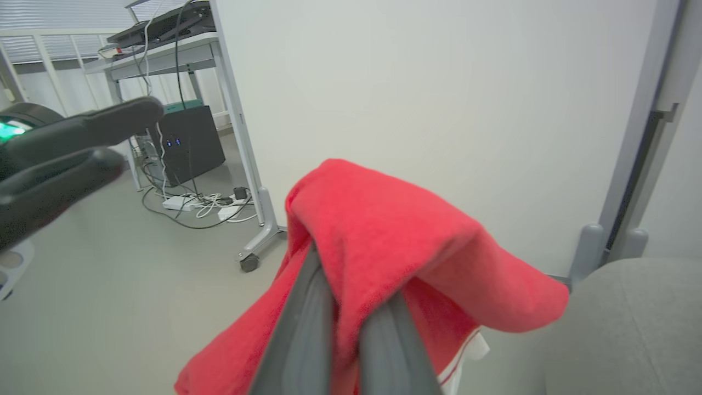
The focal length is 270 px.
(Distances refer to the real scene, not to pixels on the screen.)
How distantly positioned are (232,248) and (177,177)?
1119 mm

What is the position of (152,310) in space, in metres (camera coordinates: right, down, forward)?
(-0.625, 0.363, 0.841)

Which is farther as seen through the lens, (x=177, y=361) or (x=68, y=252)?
(x=68, y=252)

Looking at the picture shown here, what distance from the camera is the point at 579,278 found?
2.086 ft

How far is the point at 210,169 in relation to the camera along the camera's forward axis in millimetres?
2217

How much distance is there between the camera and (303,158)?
862 mm

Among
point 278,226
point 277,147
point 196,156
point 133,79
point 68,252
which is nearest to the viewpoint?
point 277,147

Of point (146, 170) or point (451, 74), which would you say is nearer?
point (451, 74)

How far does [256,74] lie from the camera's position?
79.6 centimetres

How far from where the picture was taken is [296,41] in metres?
0.698

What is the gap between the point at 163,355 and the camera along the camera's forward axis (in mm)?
691

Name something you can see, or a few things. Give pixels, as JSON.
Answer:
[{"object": "fabric", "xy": [384, 231]}]

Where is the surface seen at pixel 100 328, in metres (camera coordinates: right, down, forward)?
(-0.766, 0.409, 0.795)

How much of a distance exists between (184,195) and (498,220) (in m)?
1.721

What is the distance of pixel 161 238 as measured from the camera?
1247 mm

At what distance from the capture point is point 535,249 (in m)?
0.668

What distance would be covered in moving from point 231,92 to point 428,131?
637mm

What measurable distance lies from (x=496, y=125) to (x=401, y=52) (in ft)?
0.880
